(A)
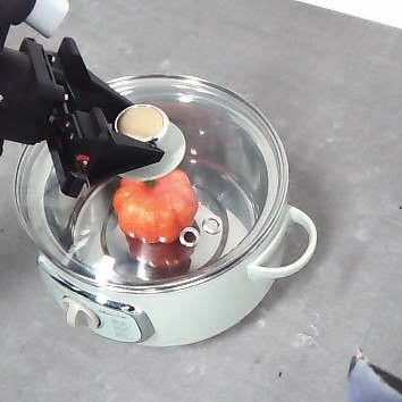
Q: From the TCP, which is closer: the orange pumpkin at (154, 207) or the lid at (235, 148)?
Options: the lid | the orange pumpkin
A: the orange pumpkin
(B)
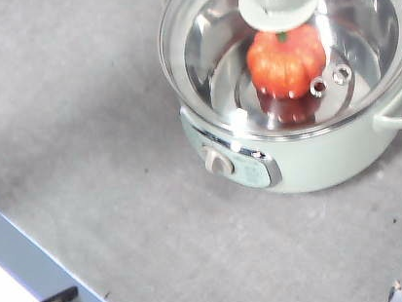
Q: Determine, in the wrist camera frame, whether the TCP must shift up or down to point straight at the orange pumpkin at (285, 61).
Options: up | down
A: up
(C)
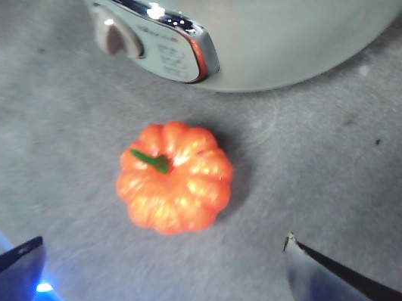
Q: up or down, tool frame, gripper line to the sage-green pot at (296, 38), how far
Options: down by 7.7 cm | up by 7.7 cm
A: up by 7.7 cm
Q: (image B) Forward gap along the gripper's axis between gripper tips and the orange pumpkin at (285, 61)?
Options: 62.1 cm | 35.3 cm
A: 35.3 cm
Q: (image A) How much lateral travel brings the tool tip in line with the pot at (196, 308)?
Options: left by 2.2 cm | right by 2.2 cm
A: right by 2.2 cm
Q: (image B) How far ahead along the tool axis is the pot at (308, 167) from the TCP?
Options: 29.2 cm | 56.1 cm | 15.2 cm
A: 29.2 cm
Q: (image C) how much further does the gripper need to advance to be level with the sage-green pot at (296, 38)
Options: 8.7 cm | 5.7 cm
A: 8.7 cm
